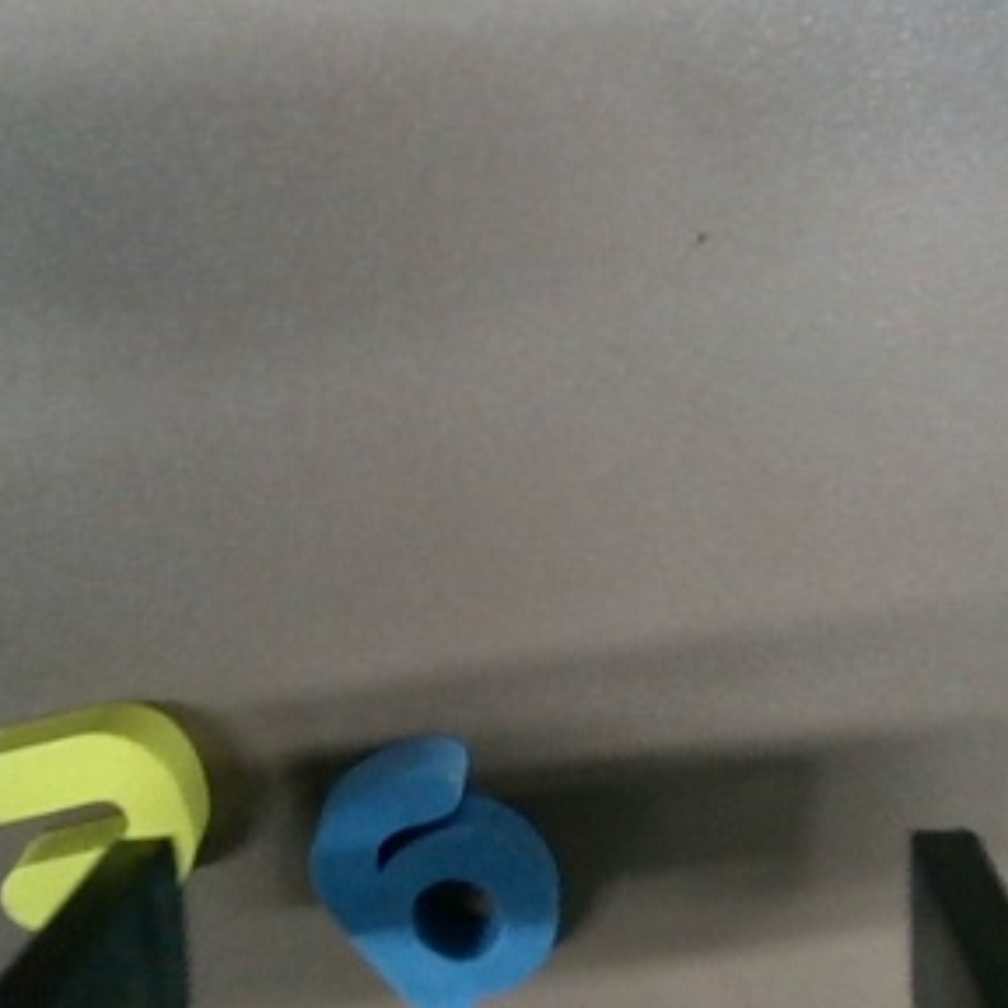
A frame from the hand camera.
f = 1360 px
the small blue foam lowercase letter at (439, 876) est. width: 3.3 cm
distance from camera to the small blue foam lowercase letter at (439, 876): 15.9 cm
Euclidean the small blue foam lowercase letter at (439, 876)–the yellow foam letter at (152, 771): 3.5 cm
